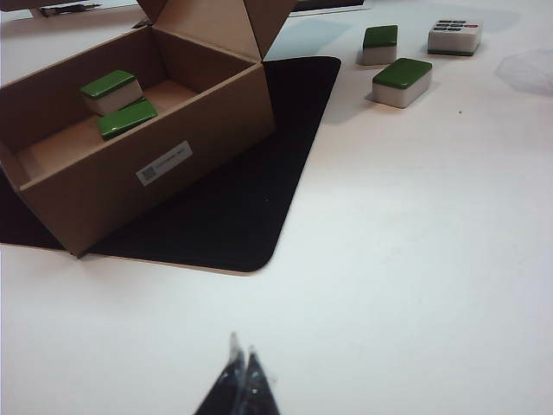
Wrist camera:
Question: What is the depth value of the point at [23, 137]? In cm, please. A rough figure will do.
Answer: The camera is 39 cm from the point at [23, 137].

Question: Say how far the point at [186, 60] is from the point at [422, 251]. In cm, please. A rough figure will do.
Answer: It comes to 30 cm.

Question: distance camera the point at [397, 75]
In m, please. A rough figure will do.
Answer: 0.33 m from the camera.

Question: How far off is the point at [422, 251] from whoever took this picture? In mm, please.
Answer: 225 mm from the camera.

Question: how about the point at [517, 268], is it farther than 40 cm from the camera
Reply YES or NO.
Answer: NO

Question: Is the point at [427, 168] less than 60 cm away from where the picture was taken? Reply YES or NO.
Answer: YES

